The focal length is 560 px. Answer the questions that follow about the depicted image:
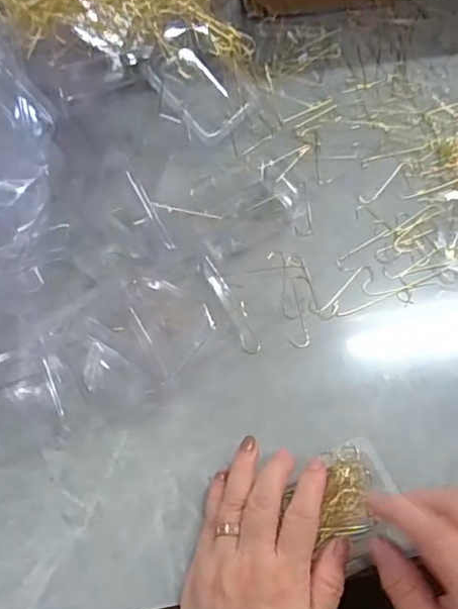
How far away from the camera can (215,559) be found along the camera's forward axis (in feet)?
1.014

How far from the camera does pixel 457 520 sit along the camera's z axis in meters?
0.282

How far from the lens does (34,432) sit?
382 millimetres

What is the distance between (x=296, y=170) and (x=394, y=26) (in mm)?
238

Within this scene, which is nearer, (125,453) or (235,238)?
(125,453)

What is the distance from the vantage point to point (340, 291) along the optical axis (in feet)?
1.463

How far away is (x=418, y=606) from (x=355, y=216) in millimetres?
314

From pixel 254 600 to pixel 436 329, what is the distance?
0.248 m

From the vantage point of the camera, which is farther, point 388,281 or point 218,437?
point 388,281

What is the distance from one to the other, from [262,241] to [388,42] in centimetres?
29.4

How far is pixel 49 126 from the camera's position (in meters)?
0.430

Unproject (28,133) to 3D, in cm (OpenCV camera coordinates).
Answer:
(-14.5, -11.8, 42.9)

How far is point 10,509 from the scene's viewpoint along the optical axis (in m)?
0.354

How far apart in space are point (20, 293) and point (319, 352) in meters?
0.234

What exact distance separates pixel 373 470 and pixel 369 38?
46.8cm

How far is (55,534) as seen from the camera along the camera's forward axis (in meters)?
0.347

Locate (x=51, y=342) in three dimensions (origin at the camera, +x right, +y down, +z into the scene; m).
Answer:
(-0.131, 0.032, 0.416)

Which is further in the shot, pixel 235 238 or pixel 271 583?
pixel 235 238

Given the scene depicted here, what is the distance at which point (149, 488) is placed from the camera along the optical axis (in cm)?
36.1

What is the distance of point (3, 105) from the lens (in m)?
0.417

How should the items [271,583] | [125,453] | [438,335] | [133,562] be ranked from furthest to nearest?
1. [438,335]
2. [125,453]
3. [133,562]
4. [271,583]

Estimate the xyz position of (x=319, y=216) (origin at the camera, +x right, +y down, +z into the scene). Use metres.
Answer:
(0.077, -0.069, 0.489)

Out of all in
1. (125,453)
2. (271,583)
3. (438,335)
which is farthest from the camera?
(438,335)
